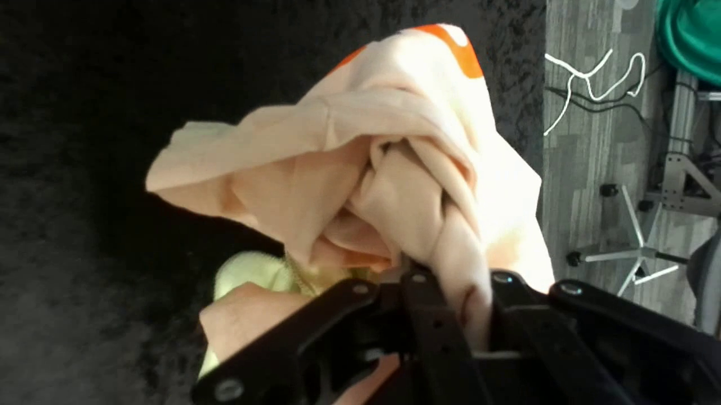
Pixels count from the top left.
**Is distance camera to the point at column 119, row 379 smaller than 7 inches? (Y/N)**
N.

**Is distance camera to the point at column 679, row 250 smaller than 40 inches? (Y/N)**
N.

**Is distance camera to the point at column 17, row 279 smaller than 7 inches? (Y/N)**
N.

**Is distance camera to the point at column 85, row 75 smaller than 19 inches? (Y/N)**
Y.

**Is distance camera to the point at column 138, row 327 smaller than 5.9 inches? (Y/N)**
N.

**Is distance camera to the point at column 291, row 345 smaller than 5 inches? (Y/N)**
Y.

